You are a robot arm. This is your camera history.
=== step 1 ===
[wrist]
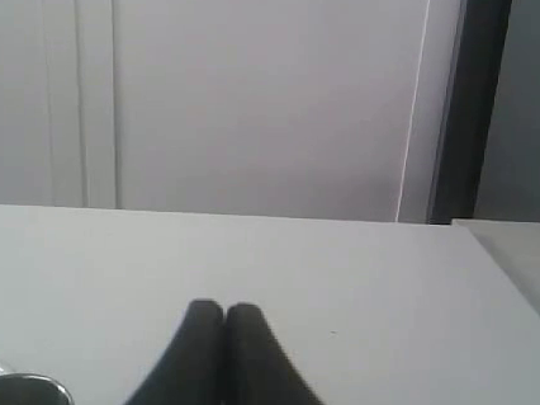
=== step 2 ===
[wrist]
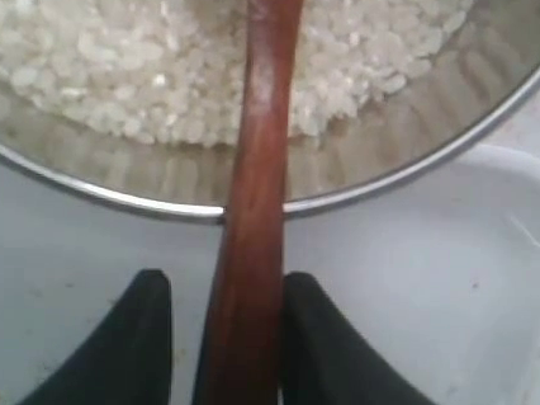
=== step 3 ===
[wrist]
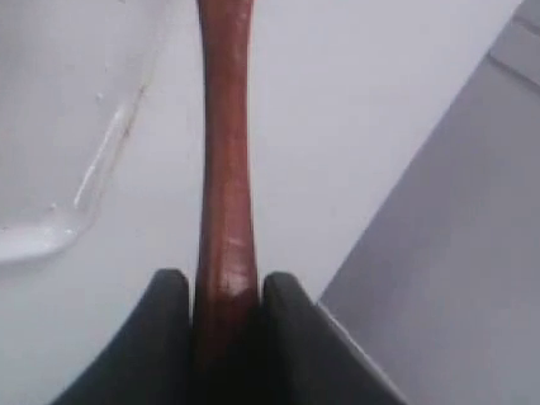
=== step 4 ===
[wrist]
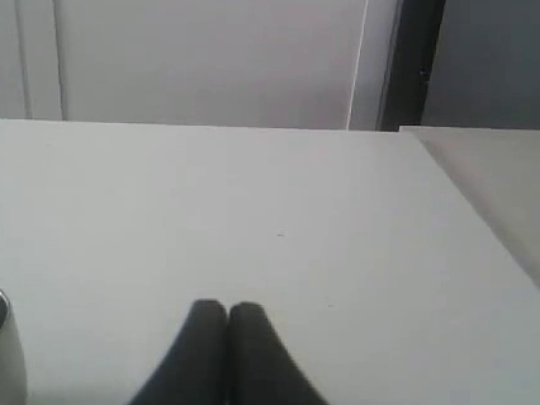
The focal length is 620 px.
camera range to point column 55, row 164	0.637 meters
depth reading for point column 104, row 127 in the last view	0.735 meters
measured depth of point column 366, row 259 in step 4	0.532 meters
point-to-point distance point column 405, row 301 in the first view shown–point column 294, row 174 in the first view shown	0.378 meters
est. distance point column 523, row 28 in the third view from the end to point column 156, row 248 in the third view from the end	0.105 meters
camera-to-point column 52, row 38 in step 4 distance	0.850 meters
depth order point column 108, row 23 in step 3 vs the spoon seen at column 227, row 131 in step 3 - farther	Point column 108, row 23 in step 3
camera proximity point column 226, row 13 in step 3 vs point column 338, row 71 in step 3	Point column 226, row 13 in step 3
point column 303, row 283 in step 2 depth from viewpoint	0.112 meters
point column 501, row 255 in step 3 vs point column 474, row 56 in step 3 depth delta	0.383 meters
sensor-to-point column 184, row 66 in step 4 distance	0.888 meters
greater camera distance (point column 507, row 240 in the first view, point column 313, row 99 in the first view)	Point column 313, row 99 in the first view
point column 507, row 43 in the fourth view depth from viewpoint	0.889 meters
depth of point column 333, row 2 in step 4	0.852 meters
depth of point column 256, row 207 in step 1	0.970 meters
